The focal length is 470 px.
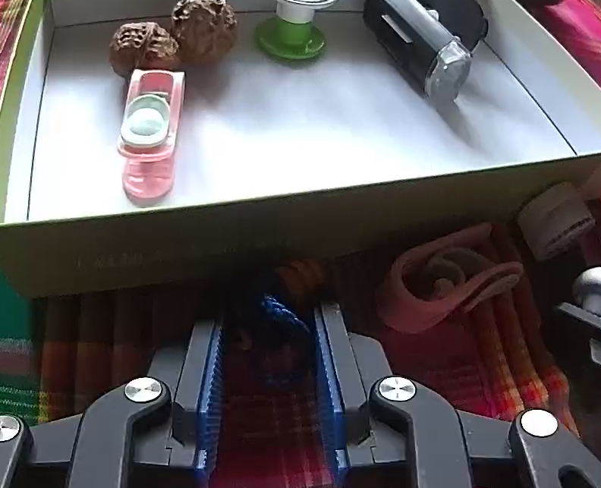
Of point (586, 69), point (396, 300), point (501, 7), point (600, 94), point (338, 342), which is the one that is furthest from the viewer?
point (586, 69)

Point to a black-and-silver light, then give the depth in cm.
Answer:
[419, 39], 18.5 cm

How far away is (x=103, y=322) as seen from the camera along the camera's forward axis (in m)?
0.122

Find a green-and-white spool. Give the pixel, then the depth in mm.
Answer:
(295, 14), 180 mm

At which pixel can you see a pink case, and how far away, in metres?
[149,132], 0.129 metres

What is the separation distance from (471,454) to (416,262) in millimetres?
70

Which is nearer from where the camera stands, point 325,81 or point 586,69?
point 325,81

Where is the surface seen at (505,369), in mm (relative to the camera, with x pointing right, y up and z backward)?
(65, -41, -136)

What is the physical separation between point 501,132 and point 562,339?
0.103m

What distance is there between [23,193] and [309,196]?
88 millimetres

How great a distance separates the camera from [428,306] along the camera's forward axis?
12.5cm

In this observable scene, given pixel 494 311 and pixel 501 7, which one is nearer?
pixel 494 311

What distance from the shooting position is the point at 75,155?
147 mm

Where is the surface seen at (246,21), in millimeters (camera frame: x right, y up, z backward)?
(-25, 106, -205)

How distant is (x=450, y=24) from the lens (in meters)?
0.205

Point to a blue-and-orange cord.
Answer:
(279, 310)

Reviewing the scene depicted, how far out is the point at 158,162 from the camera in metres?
0.134

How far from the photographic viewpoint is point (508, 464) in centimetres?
6.9

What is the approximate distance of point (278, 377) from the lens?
123mm

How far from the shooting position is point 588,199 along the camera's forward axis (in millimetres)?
182

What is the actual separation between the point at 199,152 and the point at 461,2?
15.3 centimetres

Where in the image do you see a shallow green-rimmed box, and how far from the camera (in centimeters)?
[16,89], 12.4 centimeters
